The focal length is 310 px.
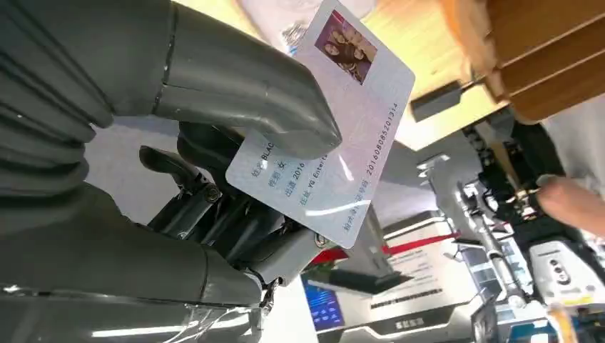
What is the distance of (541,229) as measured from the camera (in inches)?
64.06

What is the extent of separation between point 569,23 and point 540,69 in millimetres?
30

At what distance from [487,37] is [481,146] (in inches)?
85.91

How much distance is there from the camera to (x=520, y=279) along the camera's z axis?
68.52 inches

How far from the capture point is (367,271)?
1.330 meters

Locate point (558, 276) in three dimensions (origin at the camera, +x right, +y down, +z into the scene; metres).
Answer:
(1.261, 0.508, 1.506)

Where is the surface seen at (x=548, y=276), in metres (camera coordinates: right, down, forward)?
(1.234, 0.515, 1.538)

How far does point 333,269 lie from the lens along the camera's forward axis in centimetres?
139.6

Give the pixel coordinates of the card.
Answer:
[364, 136]

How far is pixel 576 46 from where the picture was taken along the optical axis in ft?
0.634

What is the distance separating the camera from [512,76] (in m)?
0.210

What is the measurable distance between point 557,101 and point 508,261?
1.958m

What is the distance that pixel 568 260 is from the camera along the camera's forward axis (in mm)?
1488

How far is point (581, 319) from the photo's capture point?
1483 mm
